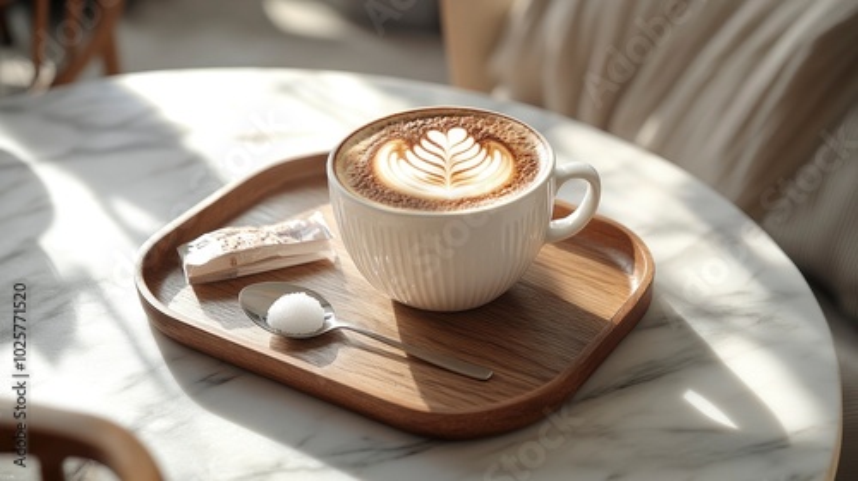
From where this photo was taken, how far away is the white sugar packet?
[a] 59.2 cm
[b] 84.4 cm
[b]

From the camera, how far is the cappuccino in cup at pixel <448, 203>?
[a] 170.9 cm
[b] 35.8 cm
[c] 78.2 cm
[c]

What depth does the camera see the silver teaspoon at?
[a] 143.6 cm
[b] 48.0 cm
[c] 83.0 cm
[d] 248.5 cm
[c]

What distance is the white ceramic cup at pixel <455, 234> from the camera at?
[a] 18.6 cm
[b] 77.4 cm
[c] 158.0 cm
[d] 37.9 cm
[b]

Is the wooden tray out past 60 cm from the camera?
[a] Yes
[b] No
[a]

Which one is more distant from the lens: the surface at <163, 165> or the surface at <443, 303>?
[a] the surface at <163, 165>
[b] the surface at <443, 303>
[a]

